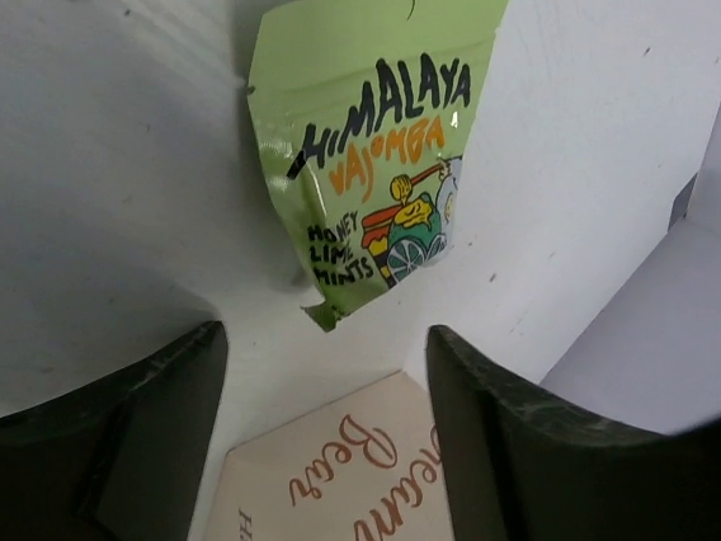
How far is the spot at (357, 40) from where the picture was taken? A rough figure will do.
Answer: Roughly 12 centimeters.
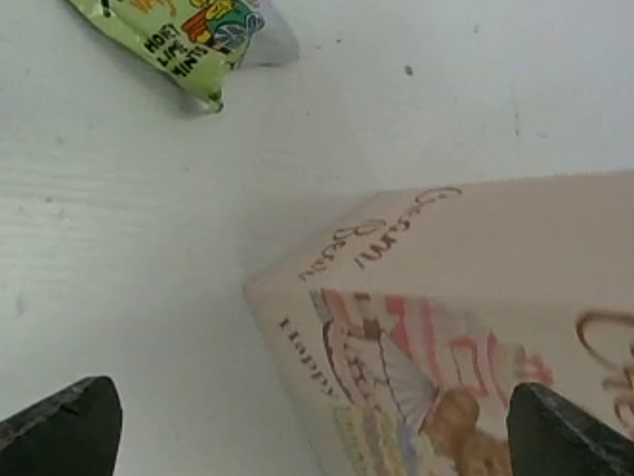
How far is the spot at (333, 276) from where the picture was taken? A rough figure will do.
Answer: Roughly 32 centimeters.
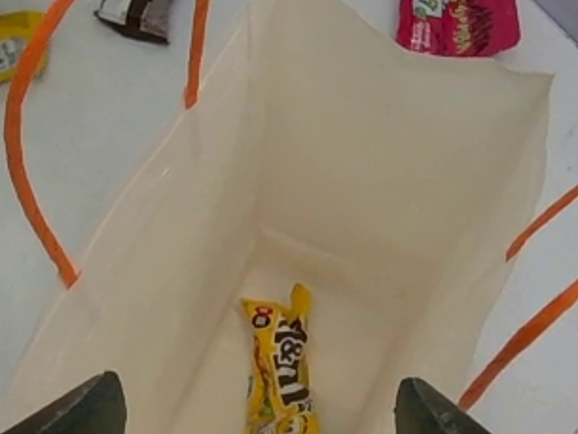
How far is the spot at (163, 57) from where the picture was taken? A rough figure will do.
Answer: Roughly 59 centimeters.
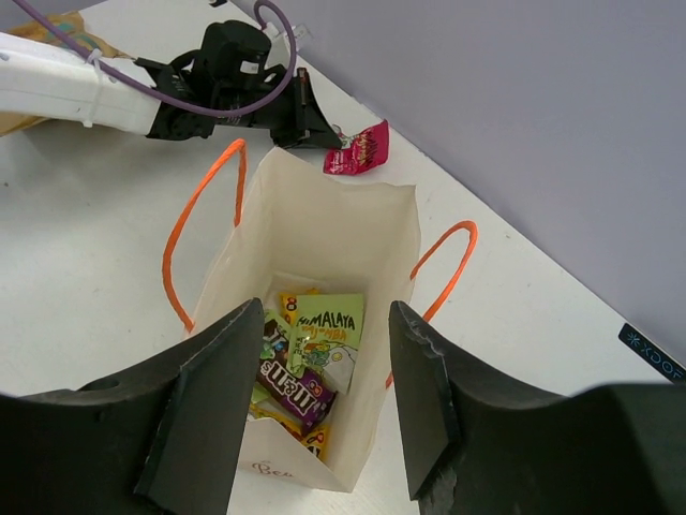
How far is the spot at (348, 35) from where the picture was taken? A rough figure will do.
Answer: Roughly 66 centimeters.
